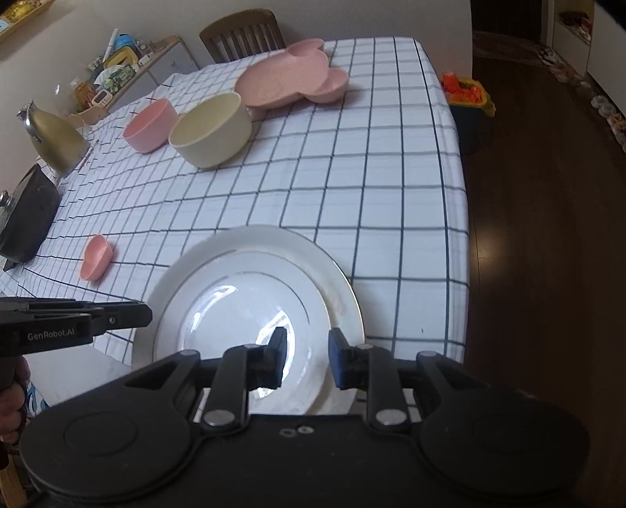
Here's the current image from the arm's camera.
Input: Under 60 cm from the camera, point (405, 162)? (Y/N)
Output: Y.
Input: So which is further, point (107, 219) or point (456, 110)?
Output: point (456, 110)
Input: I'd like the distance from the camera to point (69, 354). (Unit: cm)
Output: 30.4
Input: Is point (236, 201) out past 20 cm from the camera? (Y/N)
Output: Y.
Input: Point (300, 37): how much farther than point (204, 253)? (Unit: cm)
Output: 72.2
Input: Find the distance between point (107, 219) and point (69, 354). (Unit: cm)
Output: 23.2
